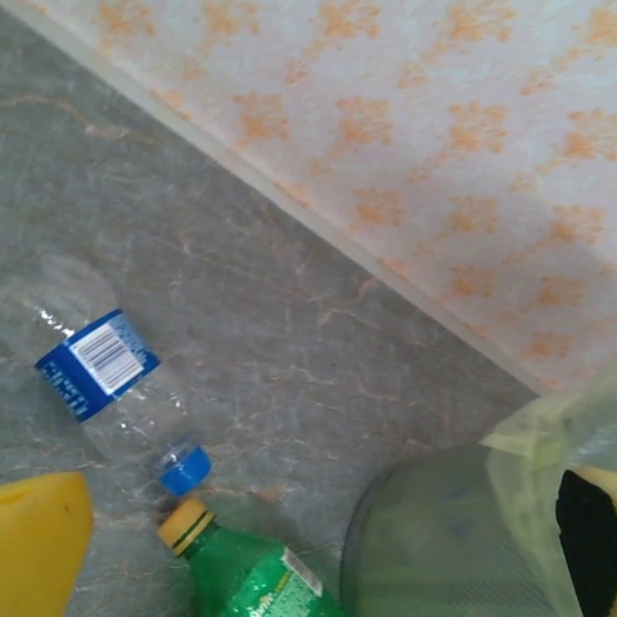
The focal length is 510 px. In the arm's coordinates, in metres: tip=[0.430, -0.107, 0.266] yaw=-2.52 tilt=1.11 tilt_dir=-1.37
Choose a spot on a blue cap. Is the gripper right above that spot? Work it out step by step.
Blue cap: pixel (184, 474)
Spot straight below the gripper: (34, 556)
Error right in the picture ≈ 0.065 m
Error up in the picture ≈ 0.044 m
Picture right, in the arm's axes = (cos(yaw), sin(yaw)) = (cos(-2.52), sin(-2.52)) = (-0.813, -0.582)
Picture up, in the arm's axes = (-sin(yaw), cos(yaw)) = (0.582, -0.813)
Move = error right × picture right + error up × picture up = 0.065 × (-0.813, -0.582) + 0.044 × (0.582, -0.813) = (-0.027, -0.074) m
Target = tip + move = (0.430, -0.107) + (-0.027, -0.074) = (0.403, -0.181) m
Distance to move = √((-0.027)² + (-0.074)²) = 0.079 m
Lined up (within 0.02 m)? 0.079 ≥ 0.02, so no
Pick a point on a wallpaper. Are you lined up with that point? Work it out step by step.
Wallpaper: pixel (521, 157)
Spot straight below the gripper: (34, 556)
Error right in the picture ≈ 0.276 m
Error up in the picture ≈ 0.312 m
Picture right, in the arm's axes = (cos(yaw), sin(yaw)) = (cos(-2.52), sin(-2.52)) = (-0.813, -0.582)
Picture up, in the arm's axes = (-sin(yaw), cos(yaw)) = (0.582, -0.813)
Move = error right × picture right + error up × picture up = 0.276 × (-0.813, -0.582) + 0.312 × (0.582, -0.813) = (-0.043, -0.414) m
Target = tip + move = (0.430, -0.107) + (-0.043, -0.414) = (0.387, -0.521) m
Distance to move = √((-0.043)² + (-0.414)²) = 0.416 m
Lined up (within 0.02 m)? 0.416 ≥ 0.02, so no
